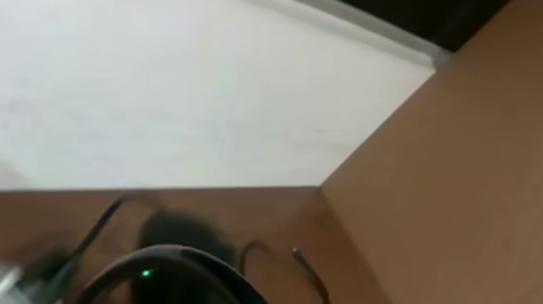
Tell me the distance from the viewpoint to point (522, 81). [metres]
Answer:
The camera is 0.909 m from point (522, 81).
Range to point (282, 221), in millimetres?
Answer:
The depth is 1007 mm.
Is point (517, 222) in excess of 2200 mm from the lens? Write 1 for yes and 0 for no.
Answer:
0
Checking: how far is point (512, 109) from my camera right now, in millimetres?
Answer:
Somewhere near 918 mm.
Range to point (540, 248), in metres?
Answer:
I'd estimate 0.882 m.
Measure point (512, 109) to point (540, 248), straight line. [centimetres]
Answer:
That's roughly 24.4 cm.
